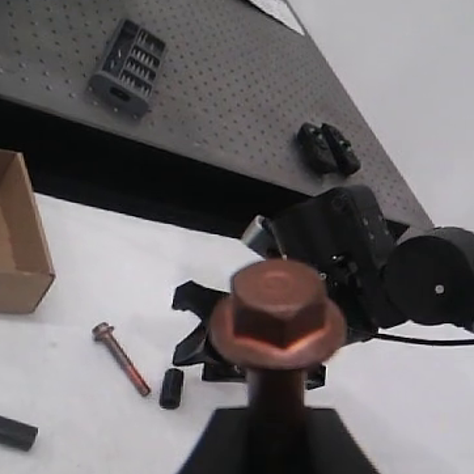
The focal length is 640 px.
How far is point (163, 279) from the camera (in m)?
0.66
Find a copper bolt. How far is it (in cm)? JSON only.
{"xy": [101, 330], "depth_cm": 55.1}
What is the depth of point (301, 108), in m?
1.05
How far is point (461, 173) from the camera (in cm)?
102.8
